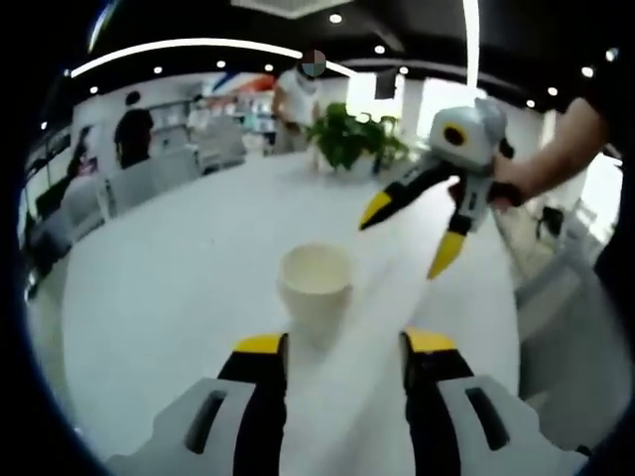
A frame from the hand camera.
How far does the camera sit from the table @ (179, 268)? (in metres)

0.319

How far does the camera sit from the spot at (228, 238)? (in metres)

0.414

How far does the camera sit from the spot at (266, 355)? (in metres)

0.081

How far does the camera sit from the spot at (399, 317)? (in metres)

0.280

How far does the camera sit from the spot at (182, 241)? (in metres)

0.390

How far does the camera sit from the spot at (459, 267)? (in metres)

0.384

